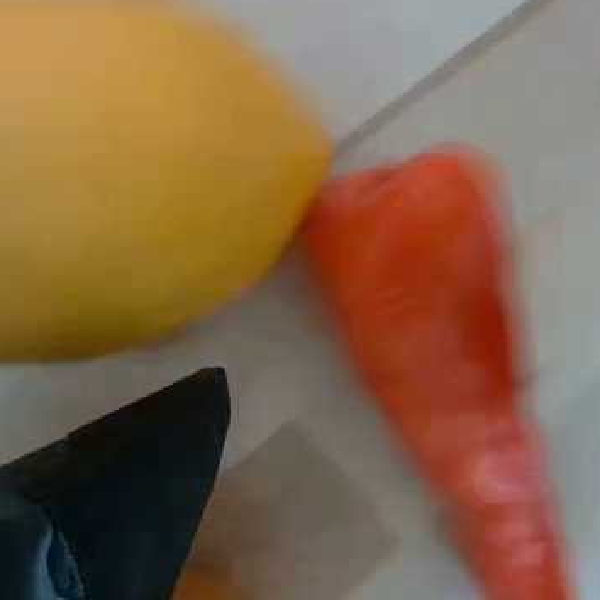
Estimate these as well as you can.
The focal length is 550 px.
With a depth crop keeping only points farther than some threshold, which of the lemon at <56, 168> or the carrot at <446, 363> could be kept while the other is removed? Format: JSON

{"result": "the carrot"}

If the photo were mistakenly rotated 180 degrees and then flipped top-to-bottom, which side of centre would the carrot at <446, 363> be on, left or right? Format: JSON

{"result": "left"}

If tape were laid horizontally from the left edge of the picture, which would it reach using less tape, the lemon at <56, 168> or the carrot at <446, 363>? Format: JSON

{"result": "the lemon"}

Is the sign of range_to(the carrot at <446, 363>) minus range_to(the lemon at <56, 168>) positive or negative? Format: JSON

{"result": "positive"}

